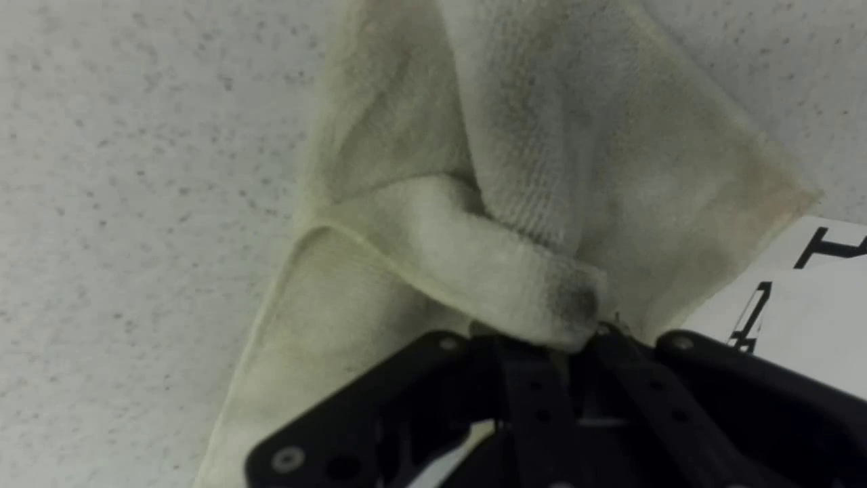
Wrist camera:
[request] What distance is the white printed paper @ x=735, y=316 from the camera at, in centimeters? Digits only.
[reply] 22.5
